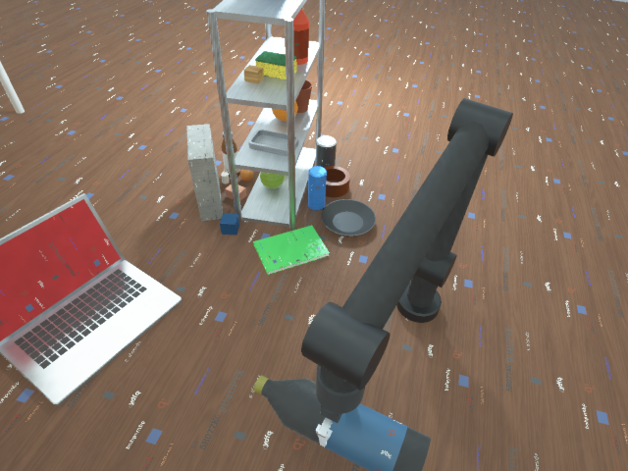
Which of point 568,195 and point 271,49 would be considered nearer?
point 271,49

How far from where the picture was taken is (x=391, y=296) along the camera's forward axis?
57.4cm

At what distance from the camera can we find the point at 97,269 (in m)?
1.09

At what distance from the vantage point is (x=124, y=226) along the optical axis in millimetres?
1251

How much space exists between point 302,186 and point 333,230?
0.746 ft

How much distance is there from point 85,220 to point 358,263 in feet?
2.25

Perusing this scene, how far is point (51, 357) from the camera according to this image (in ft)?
3.07

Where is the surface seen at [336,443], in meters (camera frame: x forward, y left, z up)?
(0.691, -0.036, -0.337)

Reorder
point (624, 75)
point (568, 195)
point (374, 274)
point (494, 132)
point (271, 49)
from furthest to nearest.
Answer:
point (624, 75) → point (568, 195) → point (271, 49) → point (494, 132) → point (374, 274)

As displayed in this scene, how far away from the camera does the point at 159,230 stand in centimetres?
124.2

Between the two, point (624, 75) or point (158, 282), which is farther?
point (624, 75)

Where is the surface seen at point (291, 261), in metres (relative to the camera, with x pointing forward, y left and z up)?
(1.149, 0.058, -0.070)

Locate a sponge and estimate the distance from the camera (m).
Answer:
(273,64), 1.071 m

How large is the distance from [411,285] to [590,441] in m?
0.47

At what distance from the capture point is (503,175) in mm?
1478

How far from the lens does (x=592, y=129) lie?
5.681ft

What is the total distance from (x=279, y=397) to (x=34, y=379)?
1.762ft

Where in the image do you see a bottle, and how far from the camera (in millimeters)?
(353, 431), 685 millimeters

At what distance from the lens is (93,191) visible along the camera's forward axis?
135.8 centimetres

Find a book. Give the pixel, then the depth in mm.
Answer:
(290, 249), 1180 mm
